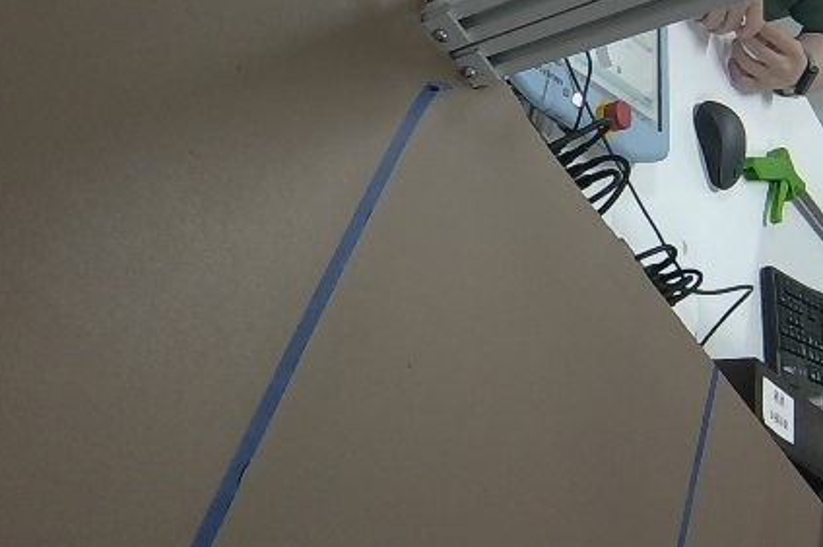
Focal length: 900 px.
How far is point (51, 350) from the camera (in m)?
0.362
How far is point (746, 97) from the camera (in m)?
1.212
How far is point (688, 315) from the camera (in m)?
0.981
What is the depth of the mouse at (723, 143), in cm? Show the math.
Actual size ≈ 10.1 cm
Endpoints: (712, 101), (733, 182)
Size in the image = sqrt((733 - 712)^2 + (182 - 101)^2) = 84 px
Distance from the camera = focal length * actual size / size in the image = 900 * 10.1 / 84 = 108.2 cm
